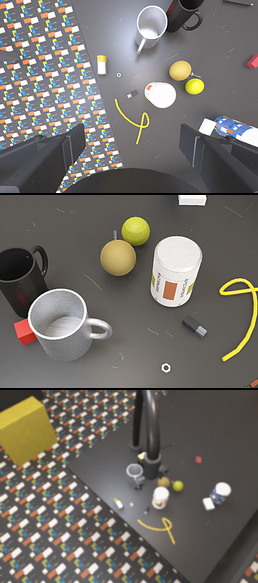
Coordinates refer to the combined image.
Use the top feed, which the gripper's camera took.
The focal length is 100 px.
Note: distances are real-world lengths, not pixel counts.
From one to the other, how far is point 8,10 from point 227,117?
6.112 feet

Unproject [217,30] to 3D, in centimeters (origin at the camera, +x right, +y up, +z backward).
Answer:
(31.6, 23.8, -35.4)

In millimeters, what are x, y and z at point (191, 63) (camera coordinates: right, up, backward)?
(236, 122, -372)

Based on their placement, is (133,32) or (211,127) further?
(211,127)

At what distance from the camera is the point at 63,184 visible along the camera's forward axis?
1240 millimetres

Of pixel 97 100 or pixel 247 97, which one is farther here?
pixel 97 100

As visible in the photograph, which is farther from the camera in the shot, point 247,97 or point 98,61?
point 247,97

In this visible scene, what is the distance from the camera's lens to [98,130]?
112.6cm

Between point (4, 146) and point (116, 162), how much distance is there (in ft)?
4.34

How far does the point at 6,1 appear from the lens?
0.92 meters

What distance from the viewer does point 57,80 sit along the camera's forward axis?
103.6cm

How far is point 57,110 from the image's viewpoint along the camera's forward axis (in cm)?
108.7

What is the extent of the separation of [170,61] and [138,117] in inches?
9.79

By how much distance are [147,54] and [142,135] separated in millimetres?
328

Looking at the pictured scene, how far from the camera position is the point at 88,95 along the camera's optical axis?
1.06 m

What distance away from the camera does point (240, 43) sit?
0.36 m

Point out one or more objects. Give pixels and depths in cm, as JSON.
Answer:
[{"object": "plug", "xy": [132, 93], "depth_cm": 37.4}, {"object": "battery", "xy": [102, 64], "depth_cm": 33.9}, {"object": "ball", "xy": [180, 70], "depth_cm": 31.3}, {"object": "mug", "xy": [150, 27], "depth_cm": 34.7}, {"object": "can", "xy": [160, 94], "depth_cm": 27.8}]

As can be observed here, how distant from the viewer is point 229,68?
0.38 metres
